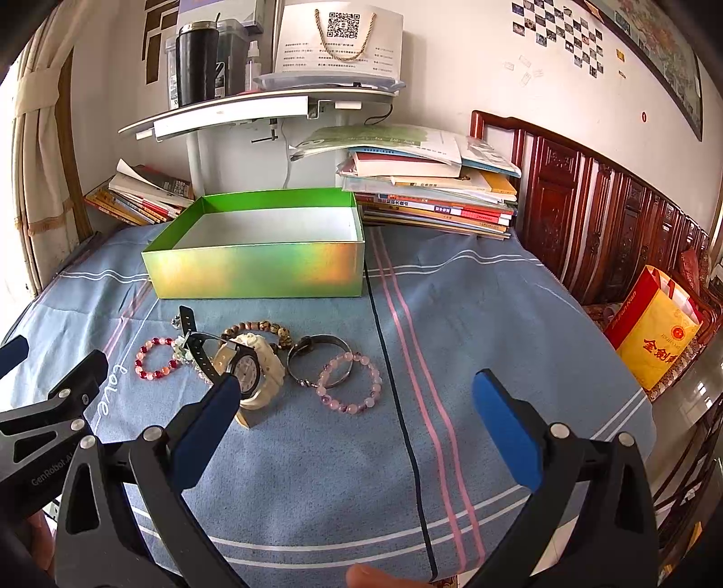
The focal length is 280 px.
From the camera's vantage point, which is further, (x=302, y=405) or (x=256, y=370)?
(x=302, y=405)

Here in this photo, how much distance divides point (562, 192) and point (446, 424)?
839 millimetres

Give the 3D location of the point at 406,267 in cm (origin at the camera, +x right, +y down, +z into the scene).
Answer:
(6.7, -3.6, 38.3)

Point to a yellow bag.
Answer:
[654,331]

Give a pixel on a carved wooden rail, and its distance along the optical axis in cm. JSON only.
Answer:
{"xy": [586, 212], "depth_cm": 68.5}

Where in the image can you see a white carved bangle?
[271, 362]

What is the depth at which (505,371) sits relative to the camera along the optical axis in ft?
0.800

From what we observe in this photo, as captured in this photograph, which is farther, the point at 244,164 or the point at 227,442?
the point at 244,164

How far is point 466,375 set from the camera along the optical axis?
241mm

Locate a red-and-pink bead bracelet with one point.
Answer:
(156, 358)

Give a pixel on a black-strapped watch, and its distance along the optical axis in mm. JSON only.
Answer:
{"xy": [243, 371], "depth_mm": 184}

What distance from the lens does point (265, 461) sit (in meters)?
0.170

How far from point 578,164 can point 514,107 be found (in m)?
0.299

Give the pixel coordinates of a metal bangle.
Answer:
(318,356)

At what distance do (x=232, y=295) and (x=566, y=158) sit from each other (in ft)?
3.065

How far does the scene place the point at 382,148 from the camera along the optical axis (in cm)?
38.9

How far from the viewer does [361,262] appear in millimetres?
301

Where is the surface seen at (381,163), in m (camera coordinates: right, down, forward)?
(0.036, -0.198, 0.392)

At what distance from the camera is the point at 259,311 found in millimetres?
304

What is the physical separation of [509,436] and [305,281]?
268mm

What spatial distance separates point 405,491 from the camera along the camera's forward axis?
157mm

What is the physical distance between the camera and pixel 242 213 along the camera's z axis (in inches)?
17.58

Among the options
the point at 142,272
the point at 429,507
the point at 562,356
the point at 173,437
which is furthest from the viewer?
the point at 142,272
